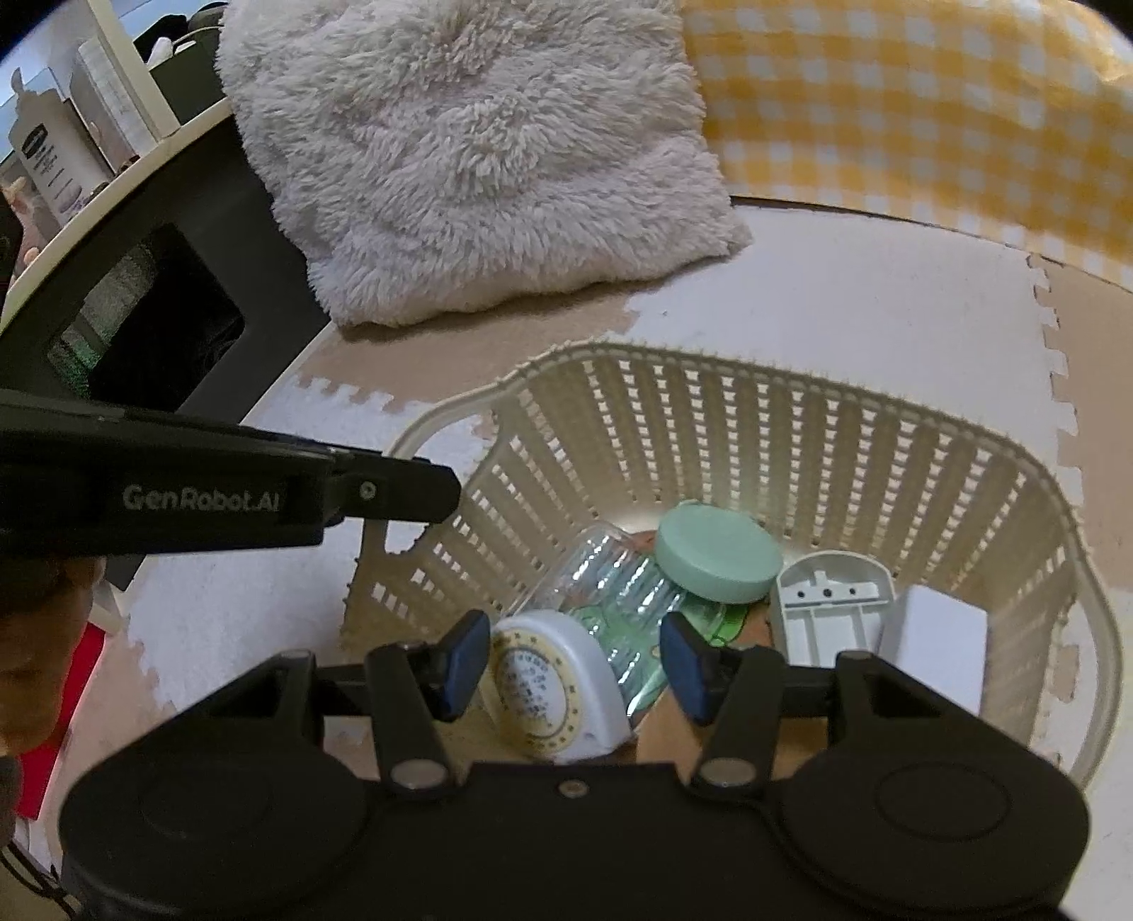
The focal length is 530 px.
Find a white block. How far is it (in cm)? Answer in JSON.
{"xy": [935, 638], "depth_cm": 13.1}
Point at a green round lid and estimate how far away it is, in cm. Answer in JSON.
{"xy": [716, 553], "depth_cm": 18.5}
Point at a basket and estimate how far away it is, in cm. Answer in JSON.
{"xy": [779, 433], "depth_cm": 16.7}
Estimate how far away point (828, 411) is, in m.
0.15
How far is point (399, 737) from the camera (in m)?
0.06
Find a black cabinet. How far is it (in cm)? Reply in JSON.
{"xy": [163, 312], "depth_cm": 33.9}
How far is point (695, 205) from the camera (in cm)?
31.3
